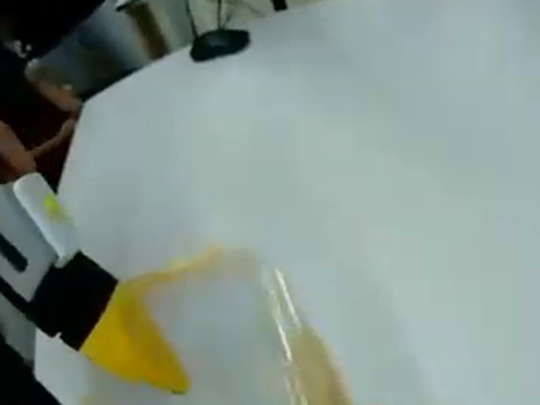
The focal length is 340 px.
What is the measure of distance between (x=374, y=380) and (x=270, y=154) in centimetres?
21.1

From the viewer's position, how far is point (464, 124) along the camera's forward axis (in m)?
0.27

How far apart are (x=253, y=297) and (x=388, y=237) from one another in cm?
10.3

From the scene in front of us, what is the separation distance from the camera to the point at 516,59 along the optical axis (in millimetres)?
327

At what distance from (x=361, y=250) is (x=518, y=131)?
207 millimetres

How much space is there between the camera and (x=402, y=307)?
19.1 cm

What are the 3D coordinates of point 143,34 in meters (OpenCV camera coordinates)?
(-0.524, -0.733, 1.231)

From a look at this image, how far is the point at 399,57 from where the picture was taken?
1.208ft

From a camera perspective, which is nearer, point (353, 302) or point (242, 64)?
point (353, 302)

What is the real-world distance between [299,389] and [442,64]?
37.8cm

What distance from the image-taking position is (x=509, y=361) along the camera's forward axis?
0.15 meters

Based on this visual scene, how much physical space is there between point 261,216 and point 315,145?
87 mm

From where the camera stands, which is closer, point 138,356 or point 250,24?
point 138,356

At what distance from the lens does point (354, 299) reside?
20.3 cm

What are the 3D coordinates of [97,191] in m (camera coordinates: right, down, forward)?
(-0.202, -0.019, 0.361)

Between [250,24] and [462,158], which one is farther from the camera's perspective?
[250,24]

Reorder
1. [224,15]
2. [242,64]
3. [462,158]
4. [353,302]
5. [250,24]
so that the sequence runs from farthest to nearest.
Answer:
1. [224,15]
2. [250,24]
3. [242,64]
4. [462,158]
5. [353,302]

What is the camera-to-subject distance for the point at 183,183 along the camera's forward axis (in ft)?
1.04

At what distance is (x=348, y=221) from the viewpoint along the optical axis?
9.50 inches

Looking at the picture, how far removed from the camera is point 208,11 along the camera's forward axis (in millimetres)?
900

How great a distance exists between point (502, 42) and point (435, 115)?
0.24 metres

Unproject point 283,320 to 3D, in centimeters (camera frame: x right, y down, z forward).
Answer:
(0.9, 7.6, 20.8)

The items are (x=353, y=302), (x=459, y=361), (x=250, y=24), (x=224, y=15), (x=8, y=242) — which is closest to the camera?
(x=8, y=242)
